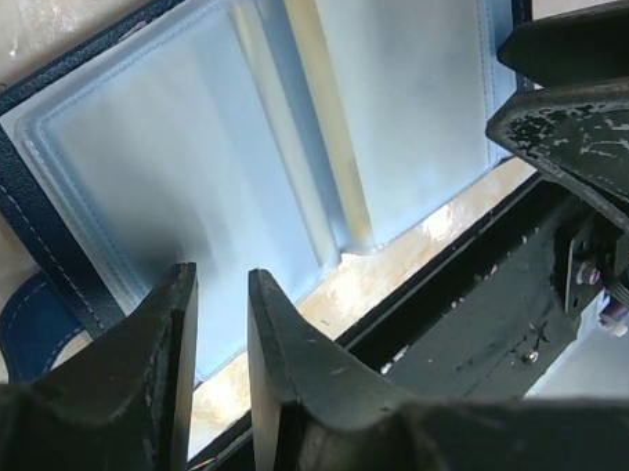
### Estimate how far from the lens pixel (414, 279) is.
about 263mm

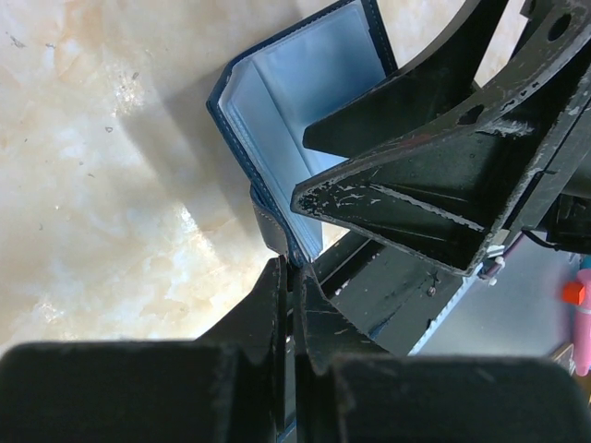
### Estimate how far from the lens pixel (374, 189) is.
about 163mm

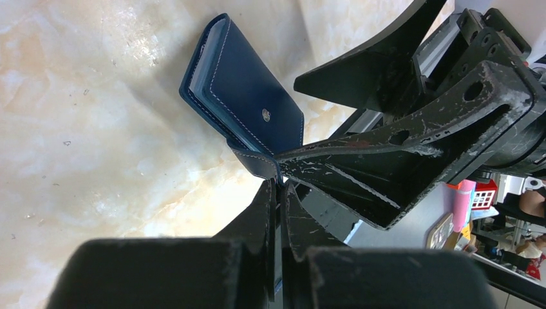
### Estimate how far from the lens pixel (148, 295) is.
about 29mm

